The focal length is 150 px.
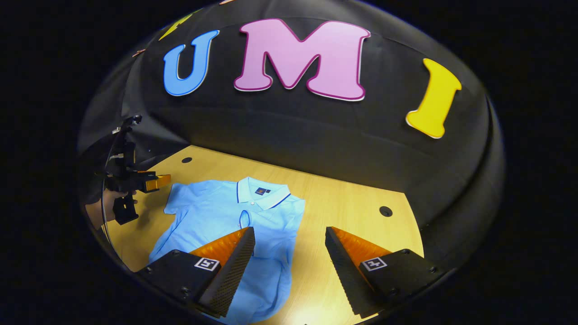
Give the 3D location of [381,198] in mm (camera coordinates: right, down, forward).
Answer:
(344, 138, 455)

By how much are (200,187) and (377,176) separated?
0.630 m

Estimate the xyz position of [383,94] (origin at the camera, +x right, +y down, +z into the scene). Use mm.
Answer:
(244, -211, 277)

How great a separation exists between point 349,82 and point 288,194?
0.402 m

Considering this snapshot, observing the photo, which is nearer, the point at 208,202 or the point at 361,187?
the point at 208,202

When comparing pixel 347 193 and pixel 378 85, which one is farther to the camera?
pixel 347 193

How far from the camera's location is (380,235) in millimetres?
308

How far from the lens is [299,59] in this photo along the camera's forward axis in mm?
275

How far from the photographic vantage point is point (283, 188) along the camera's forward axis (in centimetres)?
46.0

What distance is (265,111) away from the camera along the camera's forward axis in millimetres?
415

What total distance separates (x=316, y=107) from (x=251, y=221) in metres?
0.382

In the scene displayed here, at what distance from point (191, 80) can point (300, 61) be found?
41.6 centimetres

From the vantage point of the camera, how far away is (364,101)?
0.309 meters

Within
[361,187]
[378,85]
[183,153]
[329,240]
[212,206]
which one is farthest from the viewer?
[183,153]

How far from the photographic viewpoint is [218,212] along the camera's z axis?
342mm

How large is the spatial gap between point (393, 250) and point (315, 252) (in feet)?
0.752

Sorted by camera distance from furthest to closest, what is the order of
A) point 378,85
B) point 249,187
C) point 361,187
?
point 361,187
point 249,187
point 378,85

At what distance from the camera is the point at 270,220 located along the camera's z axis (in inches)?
13.55

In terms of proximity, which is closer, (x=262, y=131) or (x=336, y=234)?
(x=336, y=234)

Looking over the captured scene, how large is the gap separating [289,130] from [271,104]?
10.8 centimetres

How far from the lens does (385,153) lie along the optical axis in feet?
1.289

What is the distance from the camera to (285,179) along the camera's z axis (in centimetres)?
52.4

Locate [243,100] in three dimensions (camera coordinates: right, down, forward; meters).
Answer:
(-0.145, -0.234, 0.400)
